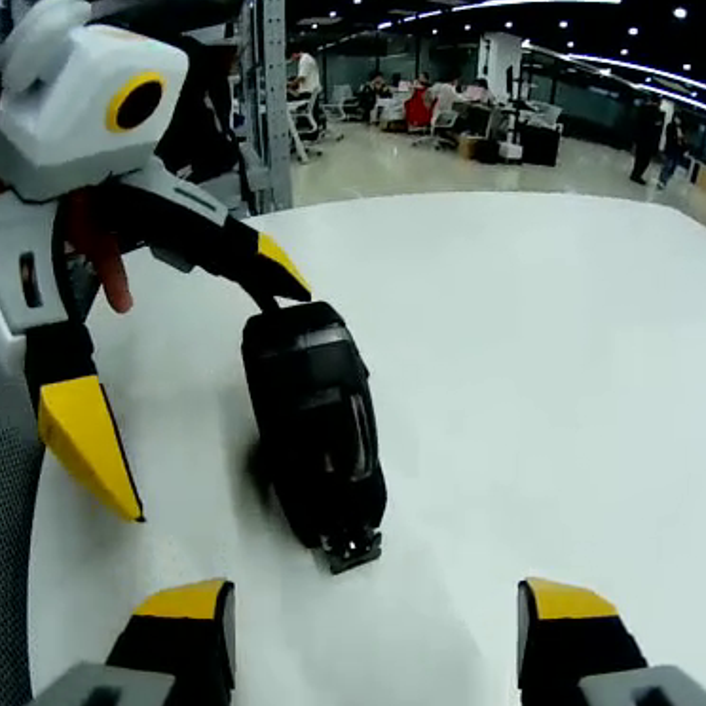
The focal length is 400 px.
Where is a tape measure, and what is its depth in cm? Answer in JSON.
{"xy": [317, 420], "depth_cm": 14.1}
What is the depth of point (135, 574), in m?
0.157
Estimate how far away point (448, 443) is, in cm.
21.9
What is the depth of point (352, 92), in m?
4.804
